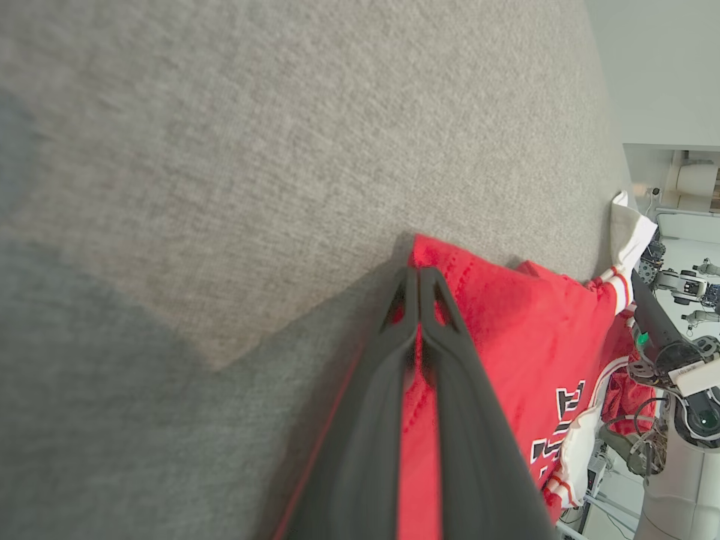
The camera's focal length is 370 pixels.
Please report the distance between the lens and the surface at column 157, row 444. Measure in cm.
7.2
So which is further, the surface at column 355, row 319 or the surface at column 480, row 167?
surface at column 480, row 167
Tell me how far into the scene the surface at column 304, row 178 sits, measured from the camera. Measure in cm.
8.1
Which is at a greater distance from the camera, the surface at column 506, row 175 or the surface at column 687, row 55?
surface at column 687, row 55
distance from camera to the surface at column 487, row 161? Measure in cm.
13.1
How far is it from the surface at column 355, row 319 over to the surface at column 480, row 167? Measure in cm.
7.3
